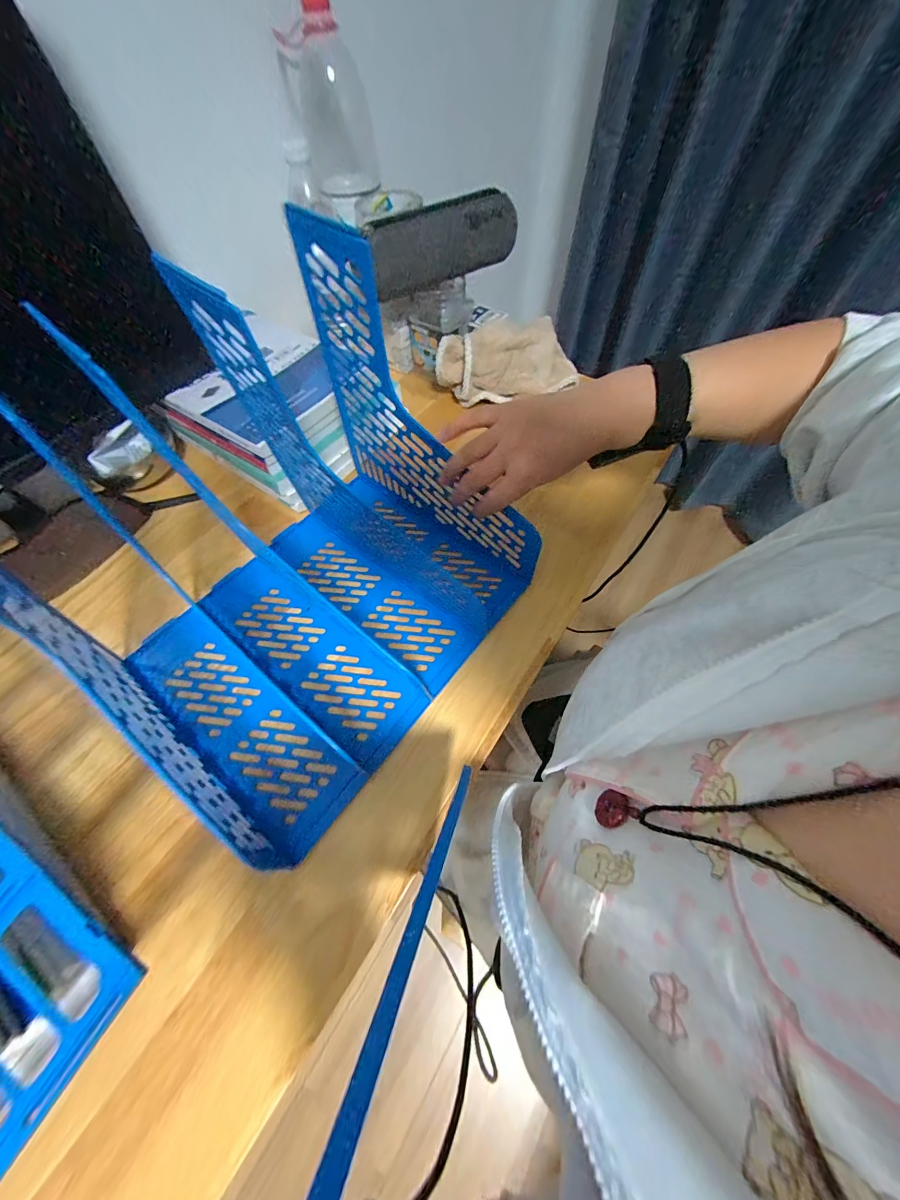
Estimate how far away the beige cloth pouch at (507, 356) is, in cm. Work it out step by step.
Edge pixels: (435, 376), (564, 352)
True size ≈ 18.1 cm
Size in the image = √((564 − 435)² + (376 − 352)²) = 131 px
Focal length ≈ 380 px
Distance from the camera = focal length × true size / size in the image = 380 × 18.1 / 131 = 52.5 cm
